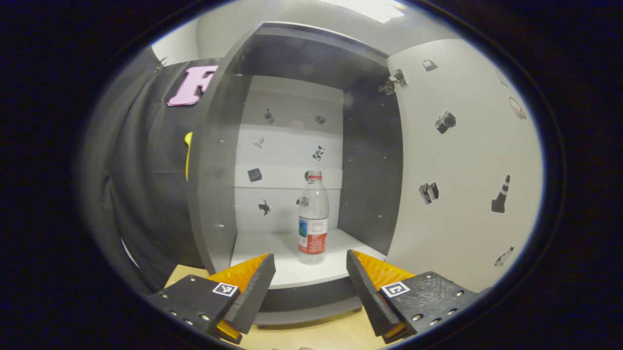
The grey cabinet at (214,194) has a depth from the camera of twenty-two centimetres.
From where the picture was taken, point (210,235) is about eighteen centimetres away.
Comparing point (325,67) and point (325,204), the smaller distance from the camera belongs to point (325,204).
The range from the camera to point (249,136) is forty-seven centimetres.
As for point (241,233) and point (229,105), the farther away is point (241,233).
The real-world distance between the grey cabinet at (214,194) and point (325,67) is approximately fifty centimetres.
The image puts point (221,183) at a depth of twenty-seven centimetres.
